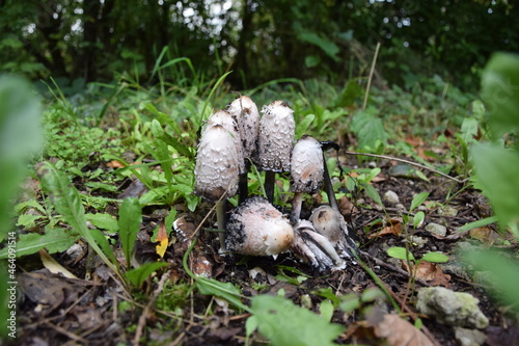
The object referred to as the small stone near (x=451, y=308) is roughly 0.068 m long.
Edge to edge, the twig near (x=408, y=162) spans 0.004 m.
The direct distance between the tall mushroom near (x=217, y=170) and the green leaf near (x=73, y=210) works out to 0.143 m.
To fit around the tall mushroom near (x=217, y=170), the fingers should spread 0.045 m.
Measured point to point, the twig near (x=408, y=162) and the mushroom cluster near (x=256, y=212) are 0.221 m apart.
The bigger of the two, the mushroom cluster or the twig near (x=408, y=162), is the mushroom cluster.
